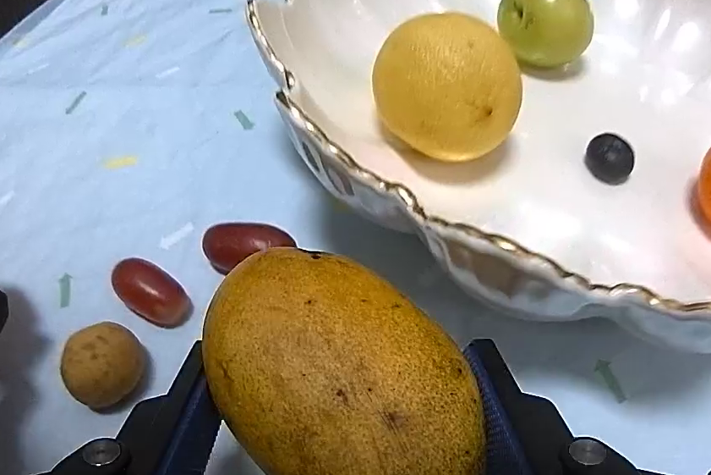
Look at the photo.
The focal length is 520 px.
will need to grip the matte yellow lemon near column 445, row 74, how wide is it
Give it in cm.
5.4 cm
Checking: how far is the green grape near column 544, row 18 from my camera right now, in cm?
21.6 cm
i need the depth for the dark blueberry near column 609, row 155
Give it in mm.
186 mm
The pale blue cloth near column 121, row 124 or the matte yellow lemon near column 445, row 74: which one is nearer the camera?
the matte yellow lemon
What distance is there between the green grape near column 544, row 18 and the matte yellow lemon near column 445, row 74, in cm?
8.8 cm
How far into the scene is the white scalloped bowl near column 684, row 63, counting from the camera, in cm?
23.6 cm
